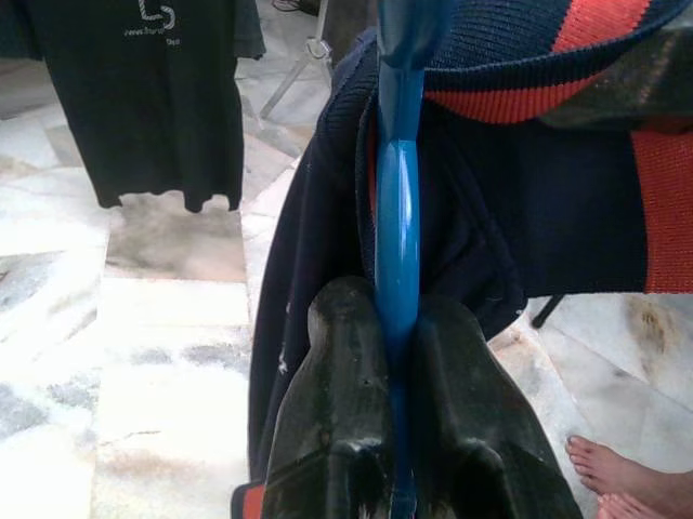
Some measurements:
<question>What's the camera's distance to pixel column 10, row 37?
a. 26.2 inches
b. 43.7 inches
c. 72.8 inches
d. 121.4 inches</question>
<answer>a</answer>
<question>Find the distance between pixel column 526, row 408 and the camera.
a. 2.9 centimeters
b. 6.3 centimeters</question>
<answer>b</answer>
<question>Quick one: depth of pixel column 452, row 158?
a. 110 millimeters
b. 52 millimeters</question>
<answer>a</answer>
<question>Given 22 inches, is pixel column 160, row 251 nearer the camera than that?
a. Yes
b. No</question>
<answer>b</answer>
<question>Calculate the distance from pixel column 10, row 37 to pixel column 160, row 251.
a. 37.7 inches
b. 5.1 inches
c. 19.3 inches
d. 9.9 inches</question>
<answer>c</answer>
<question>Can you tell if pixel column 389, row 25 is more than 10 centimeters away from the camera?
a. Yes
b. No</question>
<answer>b</answer>
